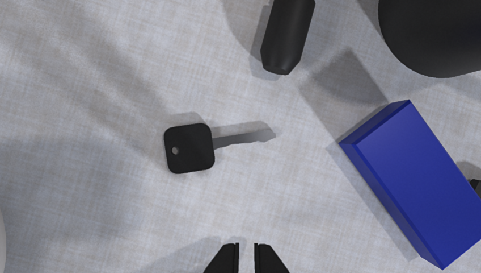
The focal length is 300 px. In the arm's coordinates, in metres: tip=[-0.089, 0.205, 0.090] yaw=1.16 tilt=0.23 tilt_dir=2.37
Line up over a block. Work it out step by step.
Block: pixel (417, 182)
Where the gripper would land: (243, 233)
Gap right in the picture ≈ 0.077 m
Gap up in the picture ≈ 0.027 m
Picture right, in the arm's axes = (cos(yaw), sin(yaw)) = (cos(1.16), sin(1.16)) = (0.399, 0.917)
Picture up, in the arm's axes = (-sin(yaw), cos(yaw)) = (-0.917, 0.399)
Move = gap right * picture right + gap up * picture up = 0.077 * (0.399, 0.917) + 0.027 * (-0.917, 0.399) = (0.006, 0.081) m
Target = tip + move = (-0.089, 0.205) + (0.006, 0.081) = (-0.083, 0.286) m
Distance to move = sqrt(0.006^2 + 0.081^2) = 0.081 m
Lined up to begin with (within 0.02 m)? 0.081 >= 0.02, so no
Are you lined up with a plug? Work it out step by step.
Plug: pixel (286, 34)
Where the gripper would land: (243, 233)
Gap right in the picture ≈ 0.017 m
Gap up in the picture ≈ 0.091 m
Picture right, in the arm's axes = (cos(yaw), sin(yaw)) = (cos(1.16), sin(1.16)) = (0.399, 0.917)
Picture up, in the arm's axes = (-sin(yaw), cos(yaw)) = (-0.917, 0.399)
Move = gap right * picture right + gap up * picture up = 0.017 * (0.399, 0.917) + 0.091 * (-0.917, 0.399) = (-0.077, 0.052) m
Target = tip + move = (-0.089, 0.205) + (-0.077, 0.052) = (-0.166, 0.257) m
Distance to move = sqrt((-0.077)^2 + 0.052^2) = 0.093 m
Lined up (within 0.02 m)? 0.093 >= 0.02, so no
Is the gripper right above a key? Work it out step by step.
Key: pixel (201, 146)
Where the gripper would land: (243, 233)
Gap right in the picture ≈ -0.021 m
Gap up in the picture ≈ 0.042 m
Picture right, in the arm's axes = (cos(yaw), sin(yaw)) = (cos(1.16), sin(1.16)) = (0.399, 0.917)
Picture up, in the arm's axes = (-sin(yaw), cos(yaw)) = (-0.917, 0.399)
Move = gap right * picture right + gap up * picture up = -0.021 * (0.399, 0.917) + 0.042 * (-0.917, 0.399) = (-0.047, -0.002) m
Target = tip + move = (-0.089, 0.205) + (-0.047, -0.002) = (-0.136, 0.203) m
Distance to move = sqrt((-0.047)^2 + (-0.002)^2) = 0.047 m
Lined up (within 0.02 m)? 0.047 >= 0.02, so no
